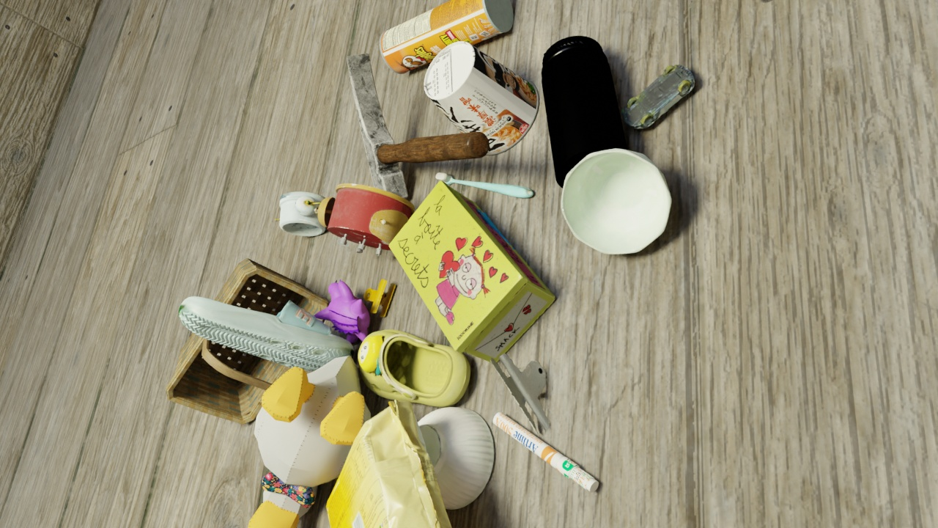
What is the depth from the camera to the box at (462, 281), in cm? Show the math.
Edge pixels: (413, 213), (519, 339)
True size across the view ≈ 20.8 cm
Apparent size = √((519 - 413)² + (339 - 213)²) = 165 px
Focal length ≈ 670 px
Depth = focal length · true size / apparent size = 670 · 20.8 / 165 = 84.5 cm
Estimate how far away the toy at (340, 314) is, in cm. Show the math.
Edge pixels: (327, 289), (370, 318)
True size across the view ≈ 7.4 cm
Apparent size = √((370 - 327)² + (318 - 289)²) = 52 px
Depth = focal length · true size / apparent size = 670 · 7.4 / 52 = 95.3 cm
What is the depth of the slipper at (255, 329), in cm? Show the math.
Edge pixels: (178, 315), (350, 353)
True size across the view ≈ 24.2 cm
Apparent size = √((350 - 178)² + (353 - 315)²) = 176 px
Depth = focal length · true size / apparent size = 670 · 24.2 / 176 = 92.1 cm
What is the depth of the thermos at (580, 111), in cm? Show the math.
Edge pixels: (582, 36), (562, 186)
True size across the view ≈ 18.4 cm
Apparent size = √((582 - 562)² + (186 - 36)²) = 151 px
Depth = focal length · true size / apparent size = 670 · 18.4 / 151 = 81.6 cm
